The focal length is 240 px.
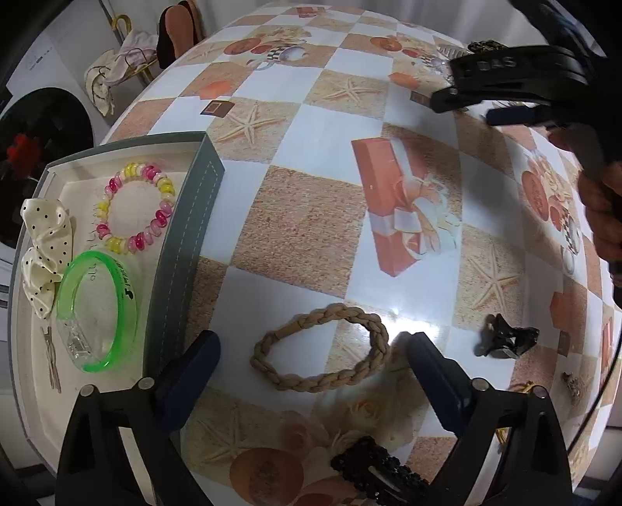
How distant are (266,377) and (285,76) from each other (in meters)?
0.23

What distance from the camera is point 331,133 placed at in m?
0.15

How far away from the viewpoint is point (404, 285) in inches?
4.80

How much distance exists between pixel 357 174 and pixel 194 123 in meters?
0.13

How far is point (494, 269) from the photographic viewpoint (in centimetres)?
12.4

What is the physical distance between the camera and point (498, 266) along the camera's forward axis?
0.410ft

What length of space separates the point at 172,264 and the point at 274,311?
55 millimetres

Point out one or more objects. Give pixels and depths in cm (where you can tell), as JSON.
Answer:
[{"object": "black sparkly hair clip", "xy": [373, 467], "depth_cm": 9.2}, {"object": "pink-and-yellow beaded bracelet", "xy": [134, 208]}, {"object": "green bangle", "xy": [97, 311]}, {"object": "grey box", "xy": [187, 249], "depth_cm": 10.9}, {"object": "worktop", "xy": [311, 129], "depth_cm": 14.7}, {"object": "cream dotted bow", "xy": [43, 249]}]

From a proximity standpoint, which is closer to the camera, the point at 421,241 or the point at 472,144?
the point at 421,241

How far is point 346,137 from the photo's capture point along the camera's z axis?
0.478 ft

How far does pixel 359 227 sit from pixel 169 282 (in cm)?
10.1

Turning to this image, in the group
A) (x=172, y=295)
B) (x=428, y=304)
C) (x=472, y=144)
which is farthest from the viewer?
(x=472, y=144)

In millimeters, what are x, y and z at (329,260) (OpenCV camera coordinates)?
(8, -3, 125)

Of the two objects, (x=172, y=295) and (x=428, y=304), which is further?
(x=428, y=304)

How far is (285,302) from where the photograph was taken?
0.391ft

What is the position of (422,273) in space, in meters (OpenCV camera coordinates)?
(0.060, 0.004, 0.124)

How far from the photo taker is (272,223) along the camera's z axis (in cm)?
12.9

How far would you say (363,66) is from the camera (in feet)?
0.57
